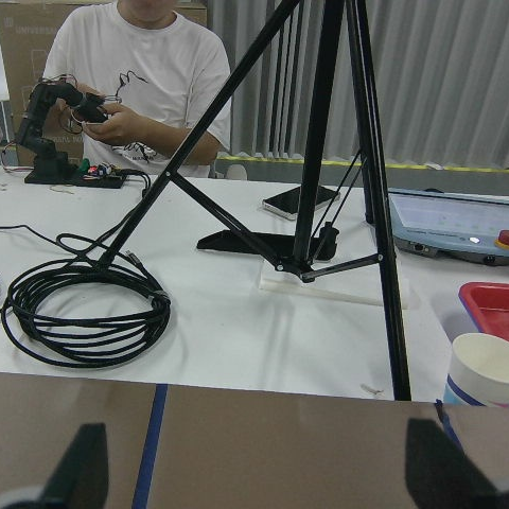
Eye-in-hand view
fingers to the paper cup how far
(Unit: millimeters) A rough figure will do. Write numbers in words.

Three hundred ninety-three millimetres

